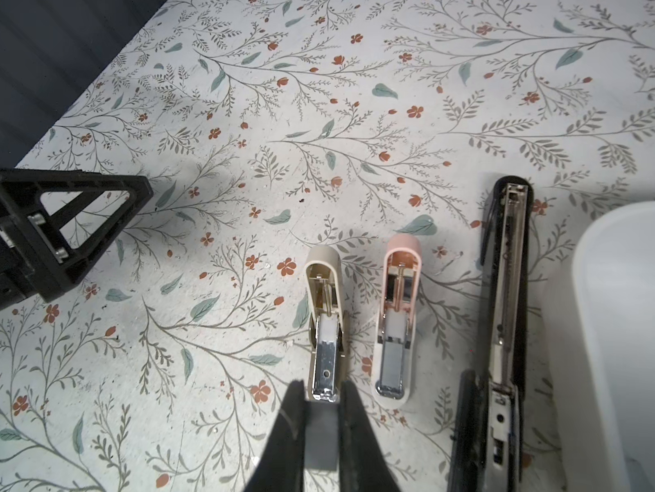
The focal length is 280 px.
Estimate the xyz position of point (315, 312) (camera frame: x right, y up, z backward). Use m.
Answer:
(-0.009, -0.043, -0.194)

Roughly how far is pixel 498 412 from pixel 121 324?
31.3cm

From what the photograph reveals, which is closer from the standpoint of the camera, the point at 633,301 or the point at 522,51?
the point at 633,301

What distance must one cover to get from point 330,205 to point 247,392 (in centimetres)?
16.6

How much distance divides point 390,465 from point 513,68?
0.356 meters

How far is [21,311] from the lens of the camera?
0.952 feet

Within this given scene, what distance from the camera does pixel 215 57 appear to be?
39.1cm

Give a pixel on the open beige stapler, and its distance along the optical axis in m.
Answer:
[324,299], 0.194 m

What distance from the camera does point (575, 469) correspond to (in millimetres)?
150

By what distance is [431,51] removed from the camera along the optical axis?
0.314m

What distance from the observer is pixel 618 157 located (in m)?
0.230

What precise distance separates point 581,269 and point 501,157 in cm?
13.7

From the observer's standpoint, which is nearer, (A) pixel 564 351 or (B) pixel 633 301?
(A) pixel 564 351

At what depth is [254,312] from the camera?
241mm

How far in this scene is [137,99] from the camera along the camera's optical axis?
0.391 metres

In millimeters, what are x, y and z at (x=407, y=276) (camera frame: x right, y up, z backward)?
(53, -19, -187)

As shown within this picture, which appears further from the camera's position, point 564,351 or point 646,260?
point 646,260

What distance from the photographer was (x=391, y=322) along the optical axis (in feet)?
0.649
